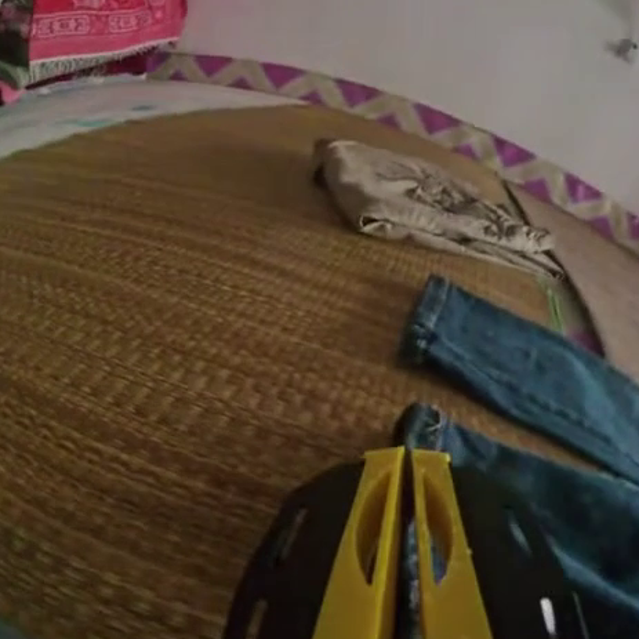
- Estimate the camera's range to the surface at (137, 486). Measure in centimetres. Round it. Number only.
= 17
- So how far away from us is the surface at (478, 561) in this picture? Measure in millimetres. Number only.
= 65
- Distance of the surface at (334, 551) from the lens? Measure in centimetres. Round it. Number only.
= 8
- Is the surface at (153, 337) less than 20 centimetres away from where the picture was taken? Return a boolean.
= False
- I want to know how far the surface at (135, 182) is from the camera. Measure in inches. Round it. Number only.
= 20
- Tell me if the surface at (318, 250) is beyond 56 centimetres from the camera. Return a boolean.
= False
